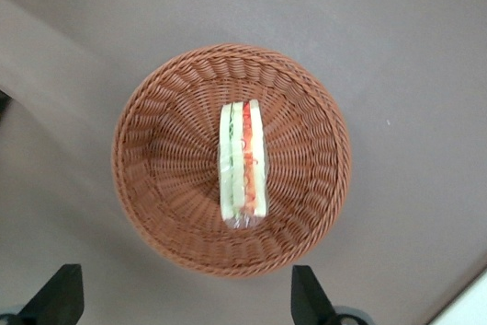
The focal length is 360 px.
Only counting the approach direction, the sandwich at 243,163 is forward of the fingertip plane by 23.2 cm.
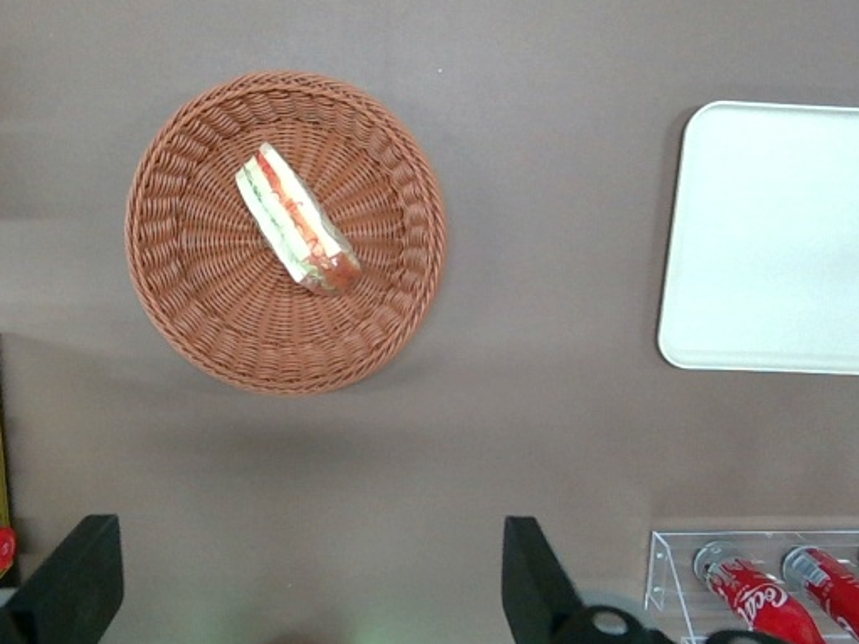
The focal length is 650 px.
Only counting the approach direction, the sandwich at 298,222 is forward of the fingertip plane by 39.2 cm.
